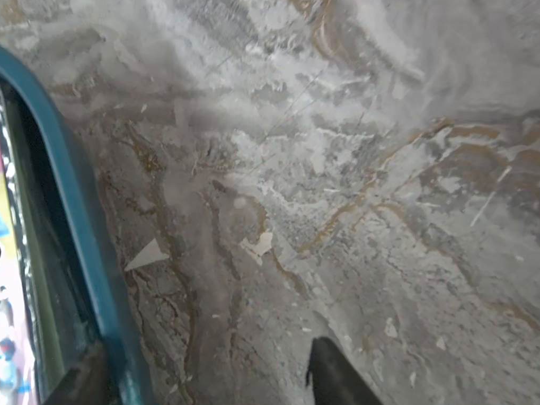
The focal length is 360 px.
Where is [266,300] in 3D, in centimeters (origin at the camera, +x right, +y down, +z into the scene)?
(-0.3, 3.8, 15.9)

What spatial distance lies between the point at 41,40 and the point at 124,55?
0.043m

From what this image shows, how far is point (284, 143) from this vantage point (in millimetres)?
157

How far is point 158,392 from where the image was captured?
159mm

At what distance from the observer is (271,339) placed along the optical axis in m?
0.160

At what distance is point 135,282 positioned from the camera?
157 mm

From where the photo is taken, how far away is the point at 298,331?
0.161m

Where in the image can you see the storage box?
[67,152]

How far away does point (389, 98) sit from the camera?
0.158m

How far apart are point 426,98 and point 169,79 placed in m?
0.112

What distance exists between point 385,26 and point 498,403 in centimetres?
14.9

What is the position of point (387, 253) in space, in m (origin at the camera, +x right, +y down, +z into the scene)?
(0.047, 0.019, 0.161)

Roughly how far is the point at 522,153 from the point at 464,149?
0.022m

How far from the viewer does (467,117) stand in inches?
6.27

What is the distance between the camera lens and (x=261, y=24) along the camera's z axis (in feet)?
0.504
